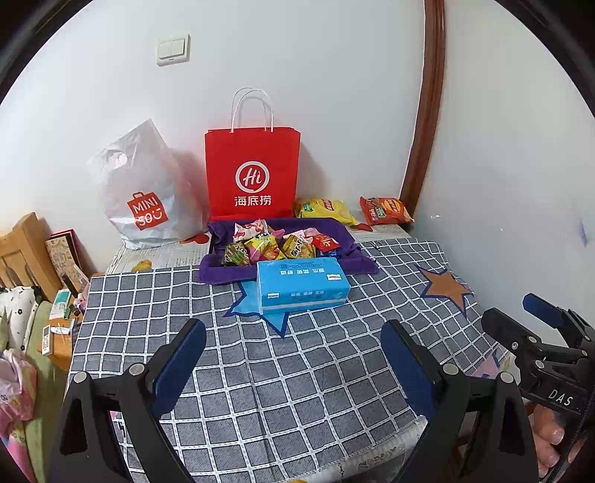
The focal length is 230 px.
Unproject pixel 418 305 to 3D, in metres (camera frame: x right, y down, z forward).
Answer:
(0.263, 0.098, 0.421)

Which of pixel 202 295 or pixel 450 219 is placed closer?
pixel 202 295

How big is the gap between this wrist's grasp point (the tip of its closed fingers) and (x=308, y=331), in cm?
25.3

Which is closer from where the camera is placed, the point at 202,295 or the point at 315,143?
the point at 202,295

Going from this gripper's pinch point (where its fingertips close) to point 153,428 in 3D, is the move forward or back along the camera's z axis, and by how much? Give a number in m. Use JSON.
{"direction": "back", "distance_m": 0.090}

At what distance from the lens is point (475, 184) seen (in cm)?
48.7

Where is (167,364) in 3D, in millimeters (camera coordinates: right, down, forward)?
(-47, 40, 69)

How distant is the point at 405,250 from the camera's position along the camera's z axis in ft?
1.955

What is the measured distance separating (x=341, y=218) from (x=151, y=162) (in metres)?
0.531

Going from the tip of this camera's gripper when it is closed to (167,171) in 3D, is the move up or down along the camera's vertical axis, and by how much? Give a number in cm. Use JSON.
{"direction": "up", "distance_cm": 22.9}

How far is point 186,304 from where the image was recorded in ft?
1.263

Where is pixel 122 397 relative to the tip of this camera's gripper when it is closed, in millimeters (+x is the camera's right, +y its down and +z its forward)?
(-56, 11, -82)

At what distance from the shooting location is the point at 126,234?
47.4 centimetres

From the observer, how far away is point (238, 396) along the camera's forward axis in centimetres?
26.1

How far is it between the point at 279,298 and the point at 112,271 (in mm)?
430

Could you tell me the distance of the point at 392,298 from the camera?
0.437 meters

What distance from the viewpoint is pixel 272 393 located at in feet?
0.892

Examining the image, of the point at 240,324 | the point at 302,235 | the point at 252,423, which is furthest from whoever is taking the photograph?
the point at 302,235

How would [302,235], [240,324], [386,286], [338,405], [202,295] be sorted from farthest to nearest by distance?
[302,235] → [386,286] → [202,295] → [240,324] → [338,405]

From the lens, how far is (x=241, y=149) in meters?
0.485

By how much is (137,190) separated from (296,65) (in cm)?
51.2

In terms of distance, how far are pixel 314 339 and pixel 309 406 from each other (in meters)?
0.113

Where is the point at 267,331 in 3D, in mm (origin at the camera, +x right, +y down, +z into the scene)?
(-42, 120, 361)

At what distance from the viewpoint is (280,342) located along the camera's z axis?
0.346 meters

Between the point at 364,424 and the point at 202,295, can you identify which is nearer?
the point at 364,424

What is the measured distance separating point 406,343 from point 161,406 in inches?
3.87

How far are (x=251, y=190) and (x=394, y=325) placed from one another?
0.524 meters
